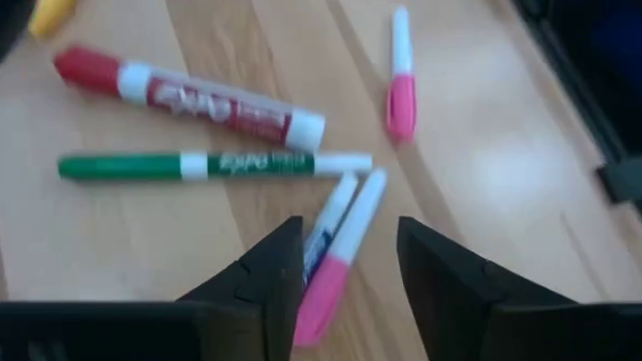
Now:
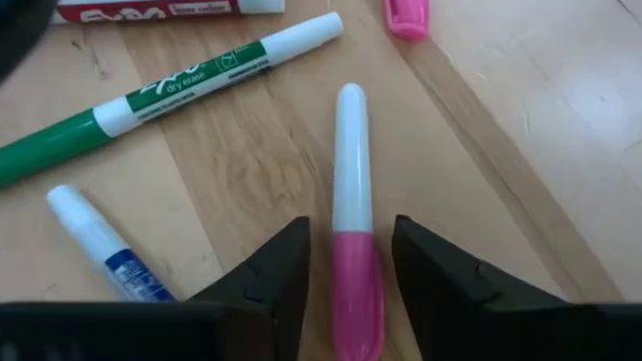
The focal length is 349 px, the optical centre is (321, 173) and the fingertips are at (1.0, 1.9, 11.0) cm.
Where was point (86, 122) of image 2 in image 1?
[172, 164]
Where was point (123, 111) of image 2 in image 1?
[202, 166]
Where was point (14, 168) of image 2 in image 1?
[104, 173]
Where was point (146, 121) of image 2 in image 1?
[214, 175]
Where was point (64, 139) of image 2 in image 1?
[152, 168]
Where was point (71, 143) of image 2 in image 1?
[158, 175]
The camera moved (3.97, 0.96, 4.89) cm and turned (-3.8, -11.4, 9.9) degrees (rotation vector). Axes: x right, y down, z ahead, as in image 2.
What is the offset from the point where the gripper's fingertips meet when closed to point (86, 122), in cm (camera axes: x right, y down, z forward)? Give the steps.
Match in image 1: (172, 164)
Lens distortion: small
Corrected for the turn = (172, 164) rotated by (3.8, 11.4, -9.9) degrees = (247, 161)
Parallax in x = 247 - 86 = 161 px
Pixels from centre = 247 - 321 = -74 px
Depth = (focal length · move right - pixels from centre · move ahead) / parallax = (349 · 3.97 - (-74) · 4.89) / 161 = (1385.53 - (-361.86)) / 161 = 1747.39 / 161 = 10.9 cm
Right of the camera ≈ -7.5 cm
Down from the camera ≈ -1.6 cm
Offset = (right, down, depth) - fingertips = (-7.5, -1.6, 10.9) - (1.0, 1.9, 11.0) = (-8.5, -3.5, -0.1) cm
Would the fingertips close on that exact spot? no
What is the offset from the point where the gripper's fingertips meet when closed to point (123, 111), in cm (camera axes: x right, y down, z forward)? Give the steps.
Match in image 1: (202, 166)
Lens distortion: small
Corrected for the turn = (202, 166) rotated by (3.8, 11.4, -9.9) degrees = (274, 158)
Parallax in x = 274 - 123 = 151 px
Pixels from centre = 274 - 321 = -47 px
Depth = (focal length · move right - pixels from centre · move ahead) / parallax = (349 · 3.97 - (-47) · 4.89) / 151 = (1385.53 - (-229.83)) / 151 = 1615.36 / 151 = 10.7 cm
Right of the camera = (x - centre x) · depth / focal length = (123 - 321) · 10.7 / 349 = -6.1 cm
Down from the camera = (y - centre y) · depth / focal length = (111 - 173) · 10.7 / 349 = -1.9 cm
Offset = (right, down, depth) - fingertips = (-6.1, -1.9, 10.7) - (1.0, 1.9, 11.0) = (-7.1, -3.8, -0.3) cm
Would the fingertips close on that exact spot? no
